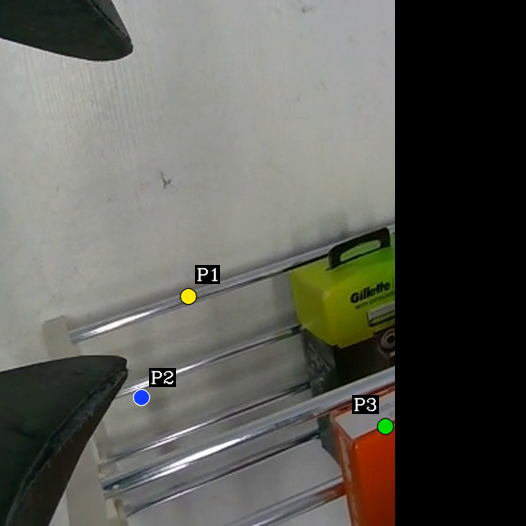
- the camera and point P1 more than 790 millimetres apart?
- No.
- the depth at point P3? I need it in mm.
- 272 millimetres.
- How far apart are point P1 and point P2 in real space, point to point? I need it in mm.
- 104 millimetres.
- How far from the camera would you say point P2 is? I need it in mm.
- 480 millimetres.
